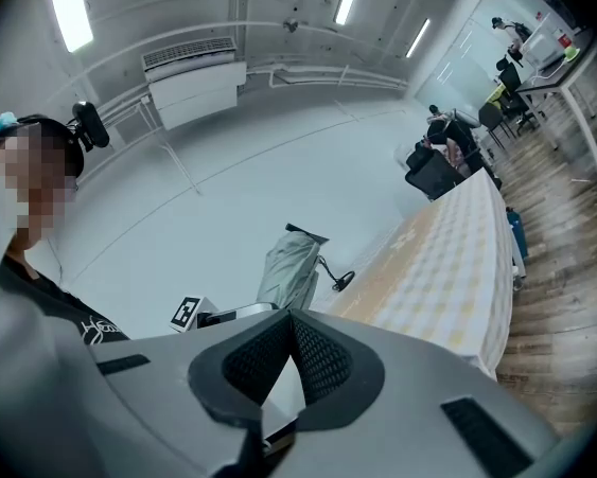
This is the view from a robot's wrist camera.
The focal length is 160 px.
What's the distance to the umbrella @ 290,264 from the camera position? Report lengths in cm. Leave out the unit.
22.8
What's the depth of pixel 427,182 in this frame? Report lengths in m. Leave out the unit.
1.319
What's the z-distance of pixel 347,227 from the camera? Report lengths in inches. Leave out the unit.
57.7
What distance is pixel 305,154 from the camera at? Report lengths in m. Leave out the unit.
1.639
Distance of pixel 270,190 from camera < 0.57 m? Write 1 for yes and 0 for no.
0
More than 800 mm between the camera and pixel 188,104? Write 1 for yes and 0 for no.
1
